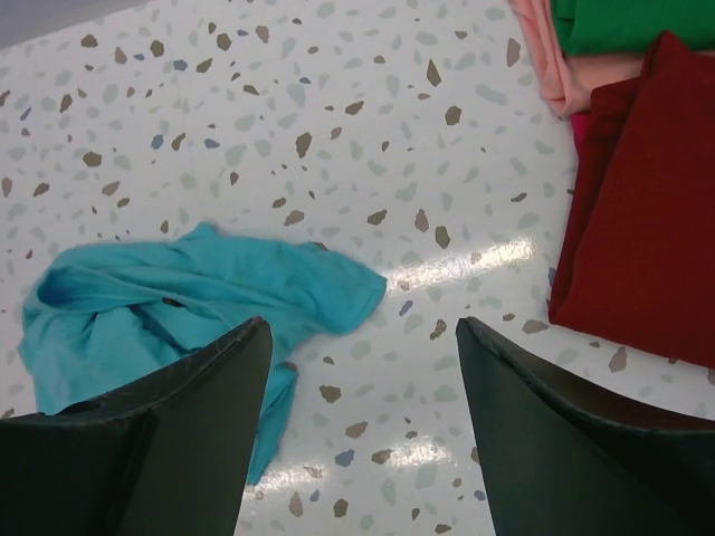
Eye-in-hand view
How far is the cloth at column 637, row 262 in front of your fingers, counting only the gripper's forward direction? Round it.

0.13 meters

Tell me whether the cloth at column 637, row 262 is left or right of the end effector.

Right

